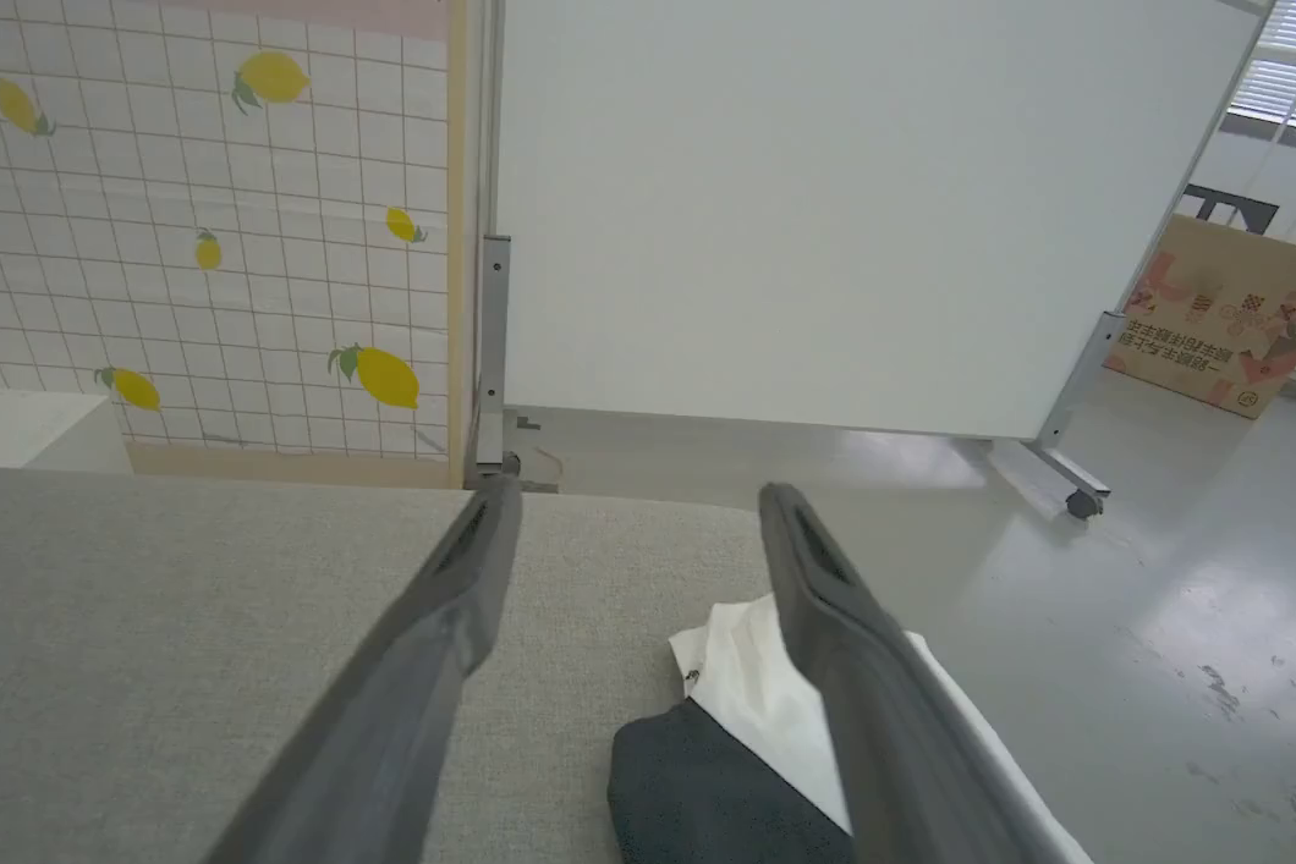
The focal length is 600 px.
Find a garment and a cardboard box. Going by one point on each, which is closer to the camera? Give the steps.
Garment: at (743, 698), depth ≈ 24.5 cm
Cardboard box: at (1228, 317), depth ≈ 168.8 cm
Comparison: 24.5 < 168.8
Closer: garment
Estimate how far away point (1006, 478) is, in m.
1.253
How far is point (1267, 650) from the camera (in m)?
0.883
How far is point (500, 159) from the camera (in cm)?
88.0
